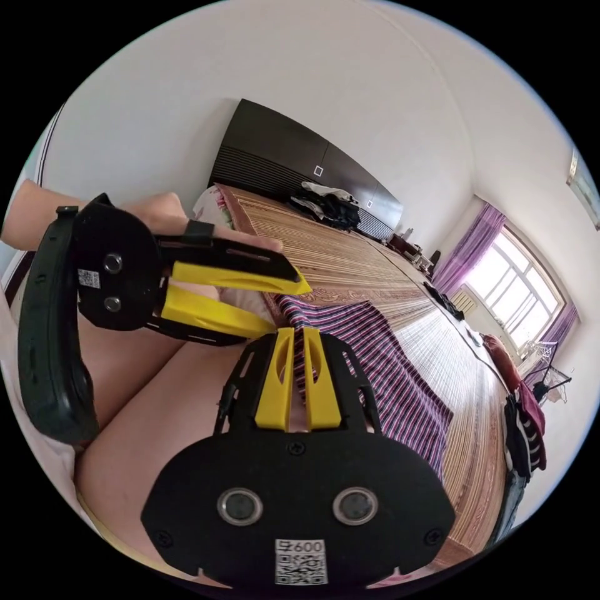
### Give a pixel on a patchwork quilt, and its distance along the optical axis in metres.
I don't see any patchwork quilt in this image.

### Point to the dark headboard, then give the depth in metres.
(293, 156), 1.39 m

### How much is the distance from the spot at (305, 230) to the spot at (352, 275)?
Approximately 0.43 m.

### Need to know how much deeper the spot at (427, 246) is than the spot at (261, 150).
Approximately 3.19 m.

